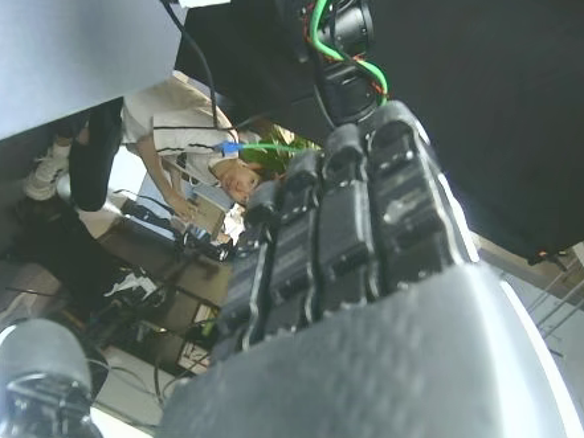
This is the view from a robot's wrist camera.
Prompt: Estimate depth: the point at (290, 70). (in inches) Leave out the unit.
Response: 36.4

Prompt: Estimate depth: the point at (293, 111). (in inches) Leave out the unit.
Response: 37.8

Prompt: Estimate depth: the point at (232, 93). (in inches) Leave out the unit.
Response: 38.4

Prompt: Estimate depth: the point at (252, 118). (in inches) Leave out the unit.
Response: 39.1

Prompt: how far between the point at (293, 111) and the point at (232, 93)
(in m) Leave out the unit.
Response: 0.138

